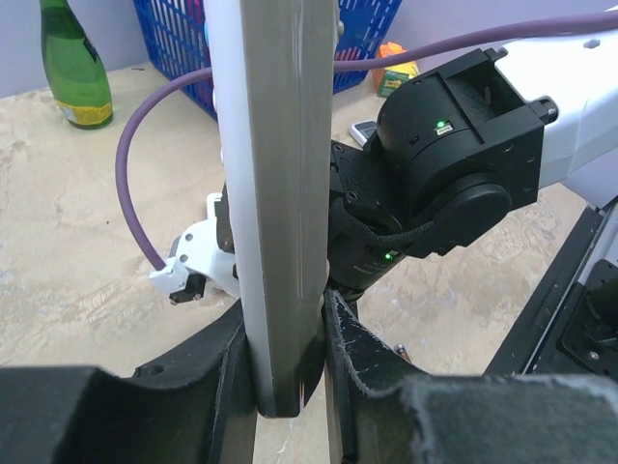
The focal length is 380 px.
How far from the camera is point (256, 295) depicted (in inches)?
3.43

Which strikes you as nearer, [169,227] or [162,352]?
[162,352]

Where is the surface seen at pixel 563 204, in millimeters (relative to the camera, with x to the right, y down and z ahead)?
(426, -52, 640)

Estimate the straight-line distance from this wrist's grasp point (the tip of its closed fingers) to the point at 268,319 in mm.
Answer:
57

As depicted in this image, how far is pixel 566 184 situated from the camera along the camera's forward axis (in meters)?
0.703

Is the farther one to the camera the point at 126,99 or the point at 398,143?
the point at 126,99

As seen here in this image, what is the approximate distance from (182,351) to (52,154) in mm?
518

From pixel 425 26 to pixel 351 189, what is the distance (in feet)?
2.344

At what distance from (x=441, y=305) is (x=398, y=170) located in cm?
31.2

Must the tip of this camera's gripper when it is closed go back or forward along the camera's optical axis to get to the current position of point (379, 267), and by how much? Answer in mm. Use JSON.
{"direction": "forward", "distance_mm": 78}

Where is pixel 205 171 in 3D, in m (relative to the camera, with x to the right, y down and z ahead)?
(-0.151, -0.087, 0.515)

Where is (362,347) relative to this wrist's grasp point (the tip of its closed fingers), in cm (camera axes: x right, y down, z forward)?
(1.9, 0.2, -5.8)

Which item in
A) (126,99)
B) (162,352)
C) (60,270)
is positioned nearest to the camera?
(162,352)

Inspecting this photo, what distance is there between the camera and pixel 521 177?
7.03 inches

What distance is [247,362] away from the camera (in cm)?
10.0

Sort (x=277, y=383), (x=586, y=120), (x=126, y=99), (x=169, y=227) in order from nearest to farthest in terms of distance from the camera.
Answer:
(x=277, y=383) → (x=586, y=120) → (x=169, y=227) → (x=126, y=99)

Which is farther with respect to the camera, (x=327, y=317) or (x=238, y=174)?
(x=327, y=317)

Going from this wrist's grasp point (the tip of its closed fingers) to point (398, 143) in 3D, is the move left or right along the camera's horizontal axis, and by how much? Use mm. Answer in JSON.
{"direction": "right", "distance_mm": 50}

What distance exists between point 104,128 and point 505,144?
54.0 cm

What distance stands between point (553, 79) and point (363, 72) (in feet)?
1.973

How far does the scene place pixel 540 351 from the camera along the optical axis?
0.446 metres

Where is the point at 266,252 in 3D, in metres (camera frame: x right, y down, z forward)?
(-0.010, 0.004, 0.080)

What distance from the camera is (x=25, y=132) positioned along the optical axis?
0.494 metres

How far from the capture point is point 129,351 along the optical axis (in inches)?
13.98

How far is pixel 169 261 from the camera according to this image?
0.857 feet

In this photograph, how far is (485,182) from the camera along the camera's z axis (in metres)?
0.167

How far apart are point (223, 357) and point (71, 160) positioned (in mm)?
509
